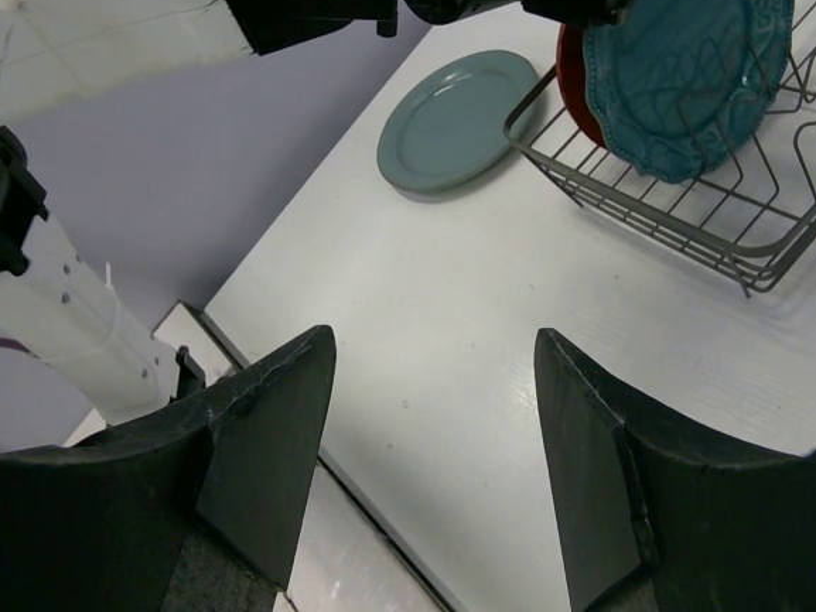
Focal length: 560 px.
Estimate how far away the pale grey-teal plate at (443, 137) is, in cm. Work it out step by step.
Real size ≈ 21.9 cm
Edge pixels: (382, 173), (534, 71)
Size in the image = √((534 - 382)² + (173 - 71)²) = 183 px
Depth = focal length × real size / size in the image = 560 × 21.9 / 183 = 67.0 cm
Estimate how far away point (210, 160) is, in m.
0.755
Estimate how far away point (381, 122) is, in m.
0.782
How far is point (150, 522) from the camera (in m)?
0.061
